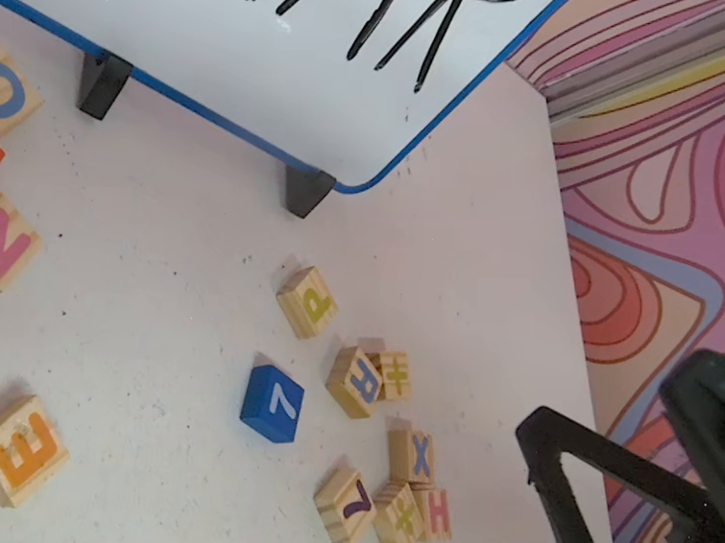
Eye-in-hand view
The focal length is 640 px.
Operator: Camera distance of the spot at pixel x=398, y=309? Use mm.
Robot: It's roughly 493 millimeters from the lens.
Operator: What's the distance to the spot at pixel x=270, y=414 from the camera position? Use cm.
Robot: Approximately 34 centimeters.
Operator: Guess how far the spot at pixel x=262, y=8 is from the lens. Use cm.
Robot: It's about 32 centimeters away.
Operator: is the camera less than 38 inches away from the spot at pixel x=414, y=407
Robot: yes
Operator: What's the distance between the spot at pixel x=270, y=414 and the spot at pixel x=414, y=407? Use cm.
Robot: Straight line: 16 centimeters.
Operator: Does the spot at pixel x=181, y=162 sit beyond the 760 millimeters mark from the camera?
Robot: no
